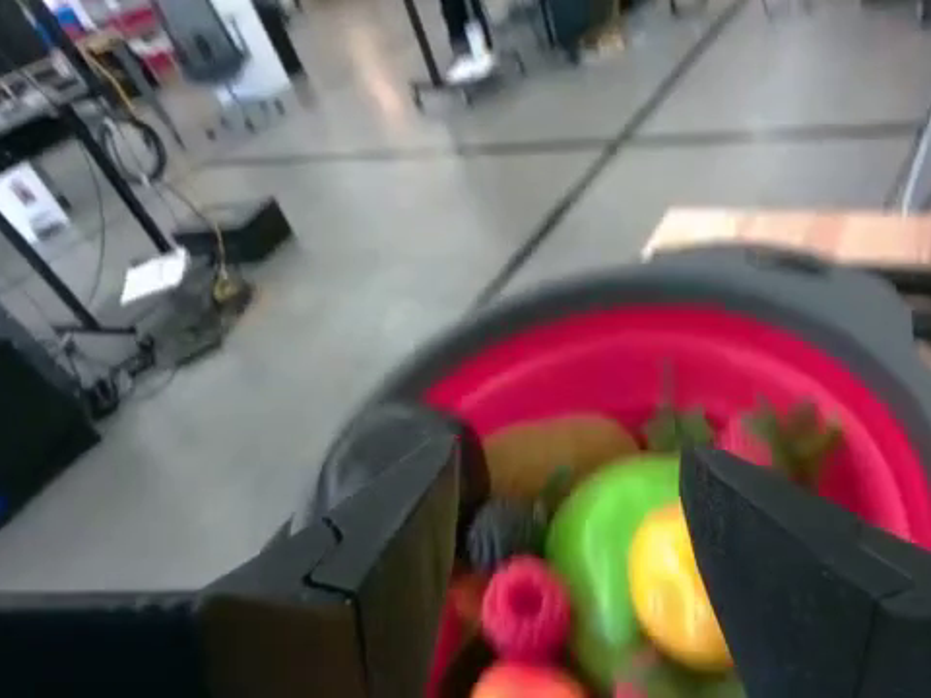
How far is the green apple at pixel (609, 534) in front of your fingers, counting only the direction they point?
4.4 cm.
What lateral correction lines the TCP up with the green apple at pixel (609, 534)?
Right: 1.5 cm.
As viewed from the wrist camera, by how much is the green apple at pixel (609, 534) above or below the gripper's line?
Down: 4.6 cm.
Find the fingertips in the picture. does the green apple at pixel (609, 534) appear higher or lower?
Lower.
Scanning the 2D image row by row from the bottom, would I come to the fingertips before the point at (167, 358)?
Yes.
